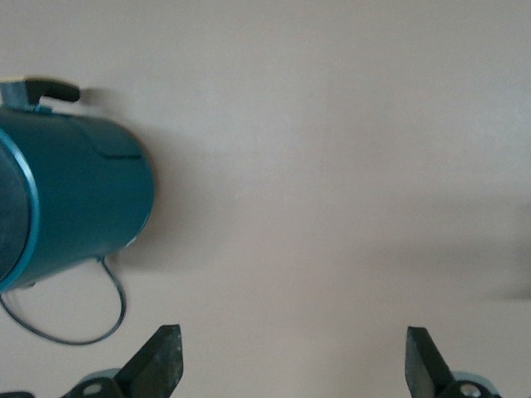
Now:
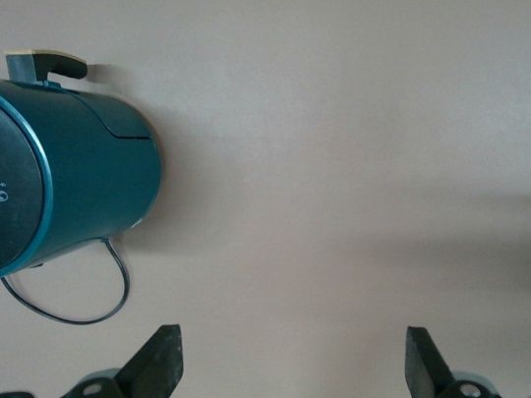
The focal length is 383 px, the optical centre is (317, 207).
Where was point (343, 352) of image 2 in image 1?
[342, 365]
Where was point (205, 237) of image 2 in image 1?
[199, 253]
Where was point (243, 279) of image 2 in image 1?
[239, 294]
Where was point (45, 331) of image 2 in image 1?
[44, 353]
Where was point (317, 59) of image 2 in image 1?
[303, 73]
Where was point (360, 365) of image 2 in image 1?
[360, 378]
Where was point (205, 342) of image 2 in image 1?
[202, 359]
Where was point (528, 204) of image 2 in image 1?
[522, 208]
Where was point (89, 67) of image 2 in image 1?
[82, 91]
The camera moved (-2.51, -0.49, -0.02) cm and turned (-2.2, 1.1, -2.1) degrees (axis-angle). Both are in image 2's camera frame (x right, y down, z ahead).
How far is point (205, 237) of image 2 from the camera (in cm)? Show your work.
Match in image 1: (199, 253)
Lens distortion: small
With the camera's turn undone = (199, 253) rotated by (2.2, -1.1, 2.1) degrees = (190, 234)
Shift in x = 190 - 205 = -15 px
Pixels from centre = 190 - 317 = -127 px
Depth = (focal length * move right - pixels from centre * move ahead) / shift = (383 * (-2.51) - (-127) * (-0.02)) / (-15) = (-961.33 - 2.54) / (-15) = -963.87 / (-15) = 64.3 cm
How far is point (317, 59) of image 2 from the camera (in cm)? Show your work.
Match in image 1: (303, 73)
Lens distortion: small
With the camera's turn undone = (303, 73) rotated by (2.2, -1.1, 2.1) degrees = (301, 56)
Shift in x = 301 - 317 = -16 px
Pixels from centre = 301 - 317 = -16 px
Depth = (focal length * move right - pixels from centre * move ahead) / shift = (383 * (-2.51) - (-16) * (-0.02)) / (-16) = (-961.33 - 0.32) / (-16) = -961.65 / (-16) = 60.1 cm
